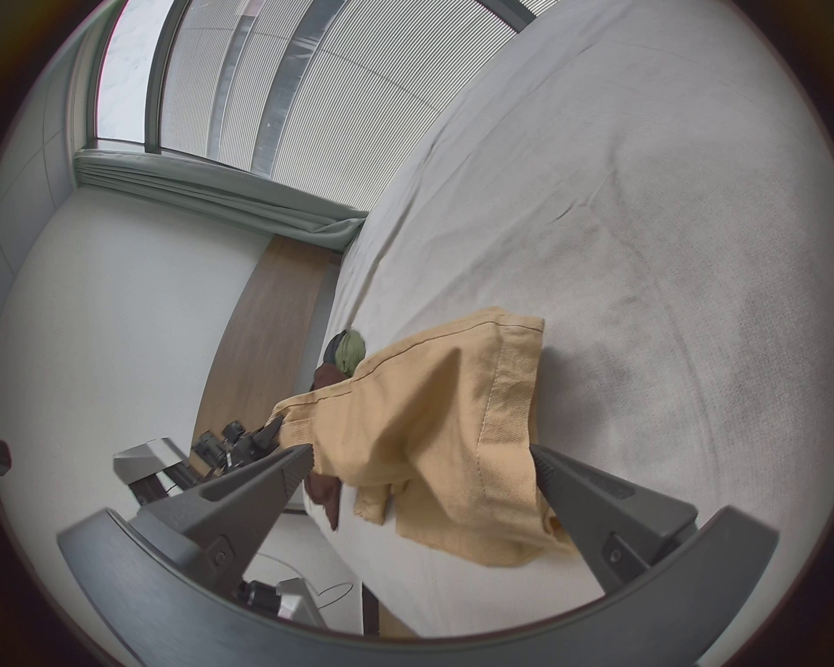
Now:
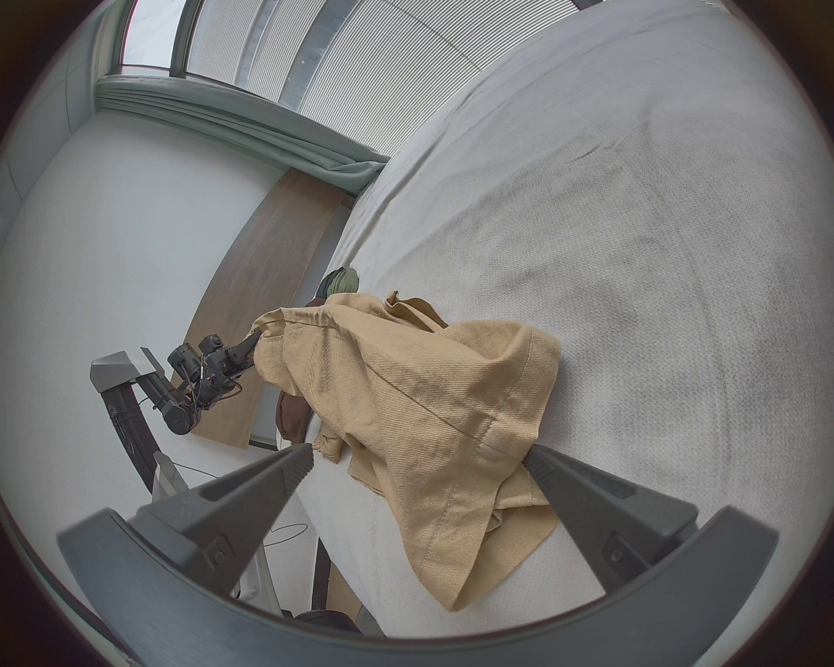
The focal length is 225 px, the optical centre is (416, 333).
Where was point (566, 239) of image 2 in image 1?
[560, 304]
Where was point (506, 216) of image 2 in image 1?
[501, 282]
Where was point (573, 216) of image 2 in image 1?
[563, 280]
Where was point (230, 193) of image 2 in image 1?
[221, 266]
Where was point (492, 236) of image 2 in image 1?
[492, 302]
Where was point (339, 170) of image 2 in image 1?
[323, 232]
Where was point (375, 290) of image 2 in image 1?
hidden
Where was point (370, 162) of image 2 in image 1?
[350, 219]
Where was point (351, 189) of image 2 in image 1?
[336, 247]
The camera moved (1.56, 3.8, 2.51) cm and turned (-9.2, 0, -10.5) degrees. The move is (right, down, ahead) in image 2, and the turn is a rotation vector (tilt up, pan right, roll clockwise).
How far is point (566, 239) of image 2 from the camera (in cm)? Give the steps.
Same point in image 1: (560, 304)
Lens distortion: too large to triangulate
Depth ~ 13.2 cm
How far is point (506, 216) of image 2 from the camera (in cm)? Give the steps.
Same point in image 1: (501, 282)
Lens distortion: too large to triangulate
Depth ~ 18.8 cm
